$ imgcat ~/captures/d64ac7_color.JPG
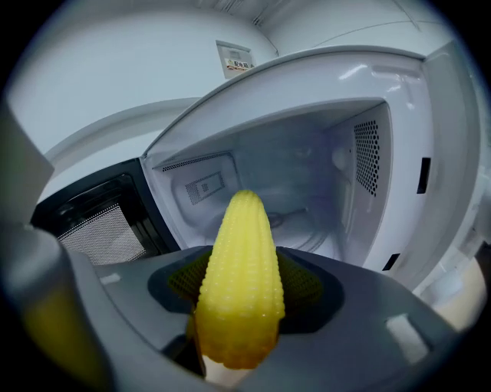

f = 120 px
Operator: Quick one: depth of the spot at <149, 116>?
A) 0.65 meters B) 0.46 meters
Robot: A)
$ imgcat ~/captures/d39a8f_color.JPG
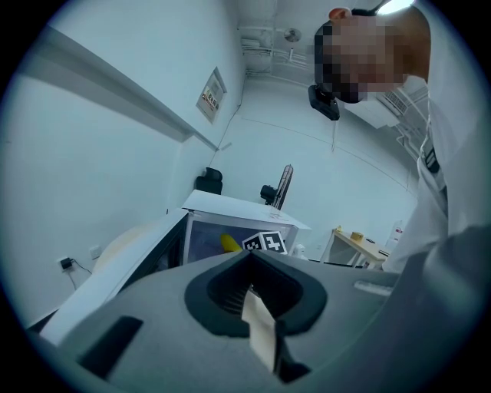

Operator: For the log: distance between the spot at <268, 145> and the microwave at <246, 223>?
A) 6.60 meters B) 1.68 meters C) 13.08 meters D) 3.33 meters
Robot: B)
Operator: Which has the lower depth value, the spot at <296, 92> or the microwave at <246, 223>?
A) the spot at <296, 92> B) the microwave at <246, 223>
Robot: B)
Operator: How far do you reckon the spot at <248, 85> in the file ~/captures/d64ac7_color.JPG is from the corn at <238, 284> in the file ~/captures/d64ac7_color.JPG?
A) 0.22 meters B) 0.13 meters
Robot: B)
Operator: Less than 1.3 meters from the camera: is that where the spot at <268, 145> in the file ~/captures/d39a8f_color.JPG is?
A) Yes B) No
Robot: B)
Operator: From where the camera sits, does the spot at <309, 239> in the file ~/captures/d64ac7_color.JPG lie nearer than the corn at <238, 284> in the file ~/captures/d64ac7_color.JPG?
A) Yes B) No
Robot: B)
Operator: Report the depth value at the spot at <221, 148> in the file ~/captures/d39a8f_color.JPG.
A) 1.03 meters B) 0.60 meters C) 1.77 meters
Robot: C)
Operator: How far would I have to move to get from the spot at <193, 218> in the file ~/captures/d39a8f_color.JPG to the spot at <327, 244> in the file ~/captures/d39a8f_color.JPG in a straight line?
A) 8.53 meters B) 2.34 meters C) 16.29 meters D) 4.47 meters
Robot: B)
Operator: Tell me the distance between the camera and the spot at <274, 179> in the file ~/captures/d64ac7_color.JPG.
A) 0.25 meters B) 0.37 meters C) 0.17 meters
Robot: B)
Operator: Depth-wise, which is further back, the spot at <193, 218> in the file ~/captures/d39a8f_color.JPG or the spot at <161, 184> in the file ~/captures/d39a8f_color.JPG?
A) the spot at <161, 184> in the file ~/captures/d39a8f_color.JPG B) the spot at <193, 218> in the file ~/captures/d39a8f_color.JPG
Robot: A)
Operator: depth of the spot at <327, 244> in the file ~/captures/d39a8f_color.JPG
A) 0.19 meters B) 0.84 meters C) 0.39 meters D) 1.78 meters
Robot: D)
